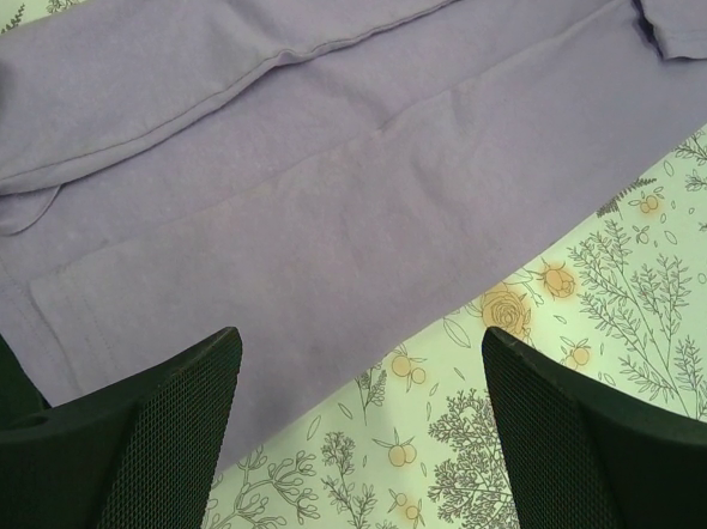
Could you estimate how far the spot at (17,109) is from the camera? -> about 9.6 inches
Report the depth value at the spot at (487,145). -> about 11.1 inches
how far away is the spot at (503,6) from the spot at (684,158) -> about 6.0 inches
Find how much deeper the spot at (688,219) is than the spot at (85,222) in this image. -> about 1.6 inches
